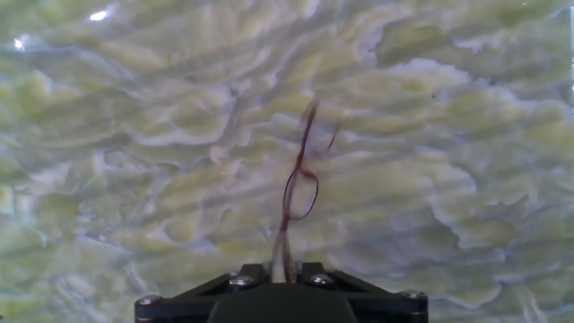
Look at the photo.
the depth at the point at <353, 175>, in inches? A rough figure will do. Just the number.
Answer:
13
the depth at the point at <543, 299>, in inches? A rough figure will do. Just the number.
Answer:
15
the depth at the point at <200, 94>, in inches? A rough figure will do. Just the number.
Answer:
12
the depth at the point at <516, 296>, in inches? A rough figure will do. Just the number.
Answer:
15
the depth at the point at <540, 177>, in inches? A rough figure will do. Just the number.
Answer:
13
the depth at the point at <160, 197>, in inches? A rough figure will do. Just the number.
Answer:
14
